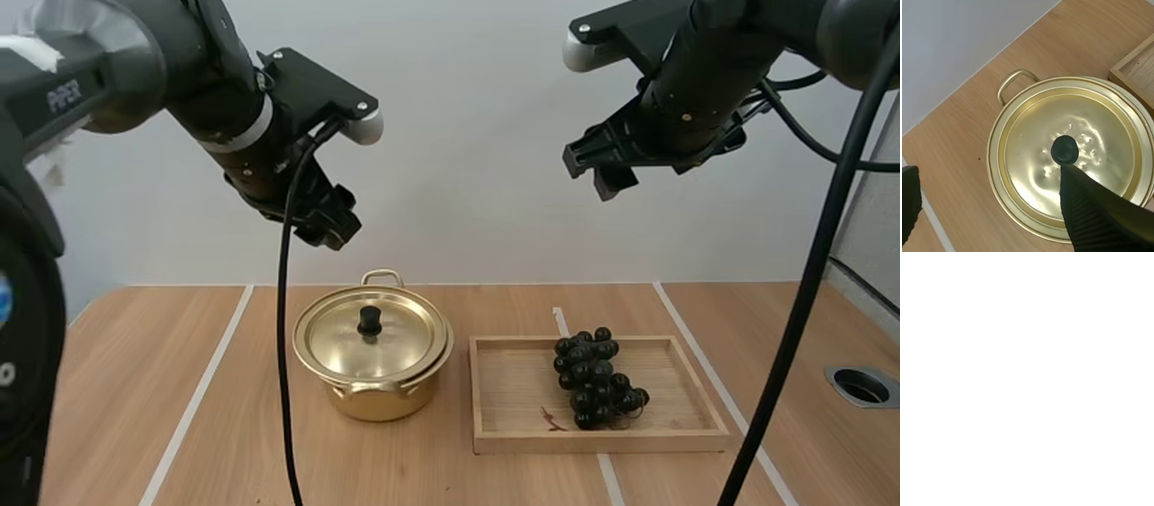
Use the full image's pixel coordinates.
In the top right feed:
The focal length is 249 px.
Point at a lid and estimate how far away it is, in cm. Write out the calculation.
Position in the image: (1088, 133)
Edge pixels: (994, 192), (1149, 114)
Size in pixels = sqrt((1149 - 994)^2 + (192 - 114)^2) = 174 px
Physical size ≈ 18.0 cm
Distance = focal length * physical size / size in pixels = 249 * 18.0 / 174 = 25.8 cm
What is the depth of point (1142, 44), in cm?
32.1
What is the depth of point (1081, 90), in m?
0.28
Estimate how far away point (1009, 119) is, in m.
0.28
